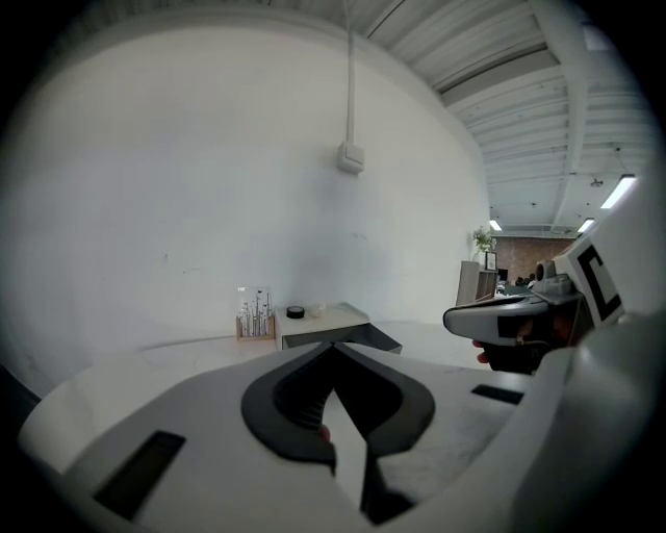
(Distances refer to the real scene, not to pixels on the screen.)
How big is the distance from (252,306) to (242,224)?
22.2 cm

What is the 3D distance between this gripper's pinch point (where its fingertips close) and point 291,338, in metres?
0.256

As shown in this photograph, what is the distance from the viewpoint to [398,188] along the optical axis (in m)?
0.600

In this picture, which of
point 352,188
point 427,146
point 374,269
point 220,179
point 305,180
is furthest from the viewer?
point 427,146

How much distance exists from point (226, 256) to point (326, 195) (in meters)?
0.341

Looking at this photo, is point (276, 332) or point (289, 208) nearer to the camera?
point (276, 332)

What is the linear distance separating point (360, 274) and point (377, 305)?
0.158m

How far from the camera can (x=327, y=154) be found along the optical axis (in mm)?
454

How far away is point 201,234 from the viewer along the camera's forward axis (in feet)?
1.086

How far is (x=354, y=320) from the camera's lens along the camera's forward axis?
1.348 ft

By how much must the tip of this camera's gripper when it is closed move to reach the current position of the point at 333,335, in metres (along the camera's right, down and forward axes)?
(-0.004, 0.120, 0.268)

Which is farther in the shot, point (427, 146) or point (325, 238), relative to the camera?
point (427, 146)

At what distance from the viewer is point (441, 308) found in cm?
86.8

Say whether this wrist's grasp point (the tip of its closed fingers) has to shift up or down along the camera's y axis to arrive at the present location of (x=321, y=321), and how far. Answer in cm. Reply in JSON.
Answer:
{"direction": "down", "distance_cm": 8.6}

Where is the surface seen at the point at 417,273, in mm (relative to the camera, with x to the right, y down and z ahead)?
(415, 30, 705)

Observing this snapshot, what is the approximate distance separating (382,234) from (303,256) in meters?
0.318

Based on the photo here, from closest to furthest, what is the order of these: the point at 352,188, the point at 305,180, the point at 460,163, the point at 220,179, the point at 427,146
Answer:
the point at 220,179, the point at 305,180, the point at 352,188, the point at 427,146, the point at 460,163

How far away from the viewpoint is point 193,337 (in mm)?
328

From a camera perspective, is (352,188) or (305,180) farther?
(352,188)

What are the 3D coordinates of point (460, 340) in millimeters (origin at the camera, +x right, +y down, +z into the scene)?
(446, 257, 427)

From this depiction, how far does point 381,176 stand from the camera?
0.556 m

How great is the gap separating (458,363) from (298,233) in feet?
1.890

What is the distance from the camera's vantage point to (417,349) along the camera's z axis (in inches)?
15.84

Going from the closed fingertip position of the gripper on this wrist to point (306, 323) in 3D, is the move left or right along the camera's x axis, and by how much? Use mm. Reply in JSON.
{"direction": "left", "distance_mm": 70}

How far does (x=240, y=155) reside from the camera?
1.134 feet

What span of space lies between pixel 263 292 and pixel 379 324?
44.1 cm

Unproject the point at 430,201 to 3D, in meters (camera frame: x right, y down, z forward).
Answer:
(0.514, -0.344, 0.711)
